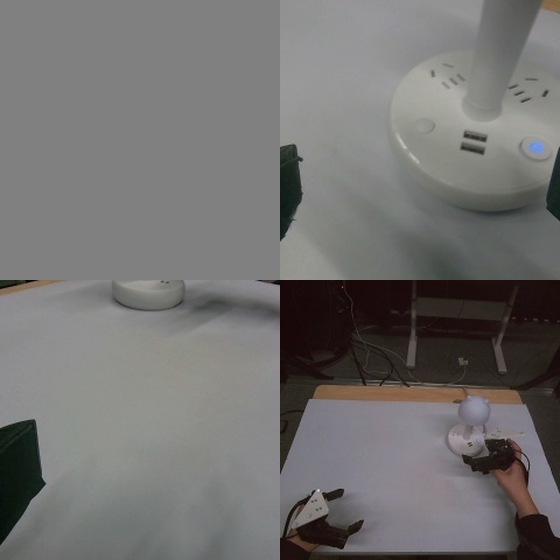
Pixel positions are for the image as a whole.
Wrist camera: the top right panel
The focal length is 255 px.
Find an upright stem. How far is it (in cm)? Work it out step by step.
Location: (501, 53)
Opposite edges: (475, 46), (516, 62)
Apparent size = √((516 - 475)² + (62 - 46)²) = 44 px
Actual size ≈ 2.1 cm
Distance = focal length × actual size / apparent size = 255 × 2.1 / 44 = 12.2 cm
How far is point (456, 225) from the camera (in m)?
0.15
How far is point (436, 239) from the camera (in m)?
0.15
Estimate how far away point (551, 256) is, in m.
0.14
